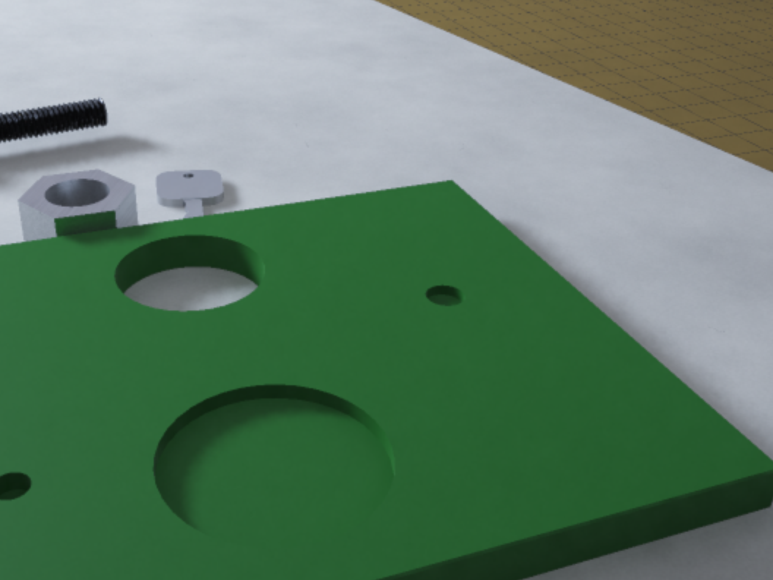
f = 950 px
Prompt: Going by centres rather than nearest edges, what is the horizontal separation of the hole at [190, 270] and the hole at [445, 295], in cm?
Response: 7.3 cm

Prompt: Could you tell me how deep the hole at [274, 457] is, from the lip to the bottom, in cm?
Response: 0.4 cm

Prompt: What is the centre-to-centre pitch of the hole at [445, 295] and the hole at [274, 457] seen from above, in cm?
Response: 8.2 cm

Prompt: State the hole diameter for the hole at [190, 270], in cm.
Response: 4.3 cm

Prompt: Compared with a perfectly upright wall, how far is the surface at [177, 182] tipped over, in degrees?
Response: 89°

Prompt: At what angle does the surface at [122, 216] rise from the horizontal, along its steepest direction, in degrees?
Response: 90°

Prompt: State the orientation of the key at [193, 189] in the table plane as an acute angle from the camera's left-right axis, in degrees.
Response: 77°

